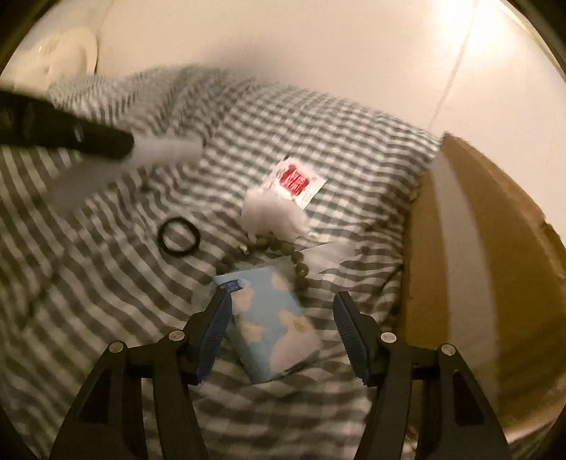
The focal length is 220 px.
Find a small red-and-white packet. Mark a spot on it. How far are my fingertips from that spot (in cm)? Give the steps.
Where the fingertips would meet: pixel (285, 297), depth ≈ 12.9 cm
Small red-and-white packet: pixel (293, 181), depth ≈ 25.0 cm
Ahead = object depth − fingertip depth = 25.0 − 12.9 = 12.1 cm
Right of the fingertips ≈ 1.1 cm
Down from the fingertips ≈ -10.1 cm
Total distance = √(ahead² + right² + down²) = √(12.1² + 1.1² + (-10.1)²) = 15.8 cm
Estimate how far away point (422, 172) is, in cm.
24.9
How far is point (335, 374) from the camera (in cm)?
11.7
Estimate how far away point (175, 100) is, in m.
0.248
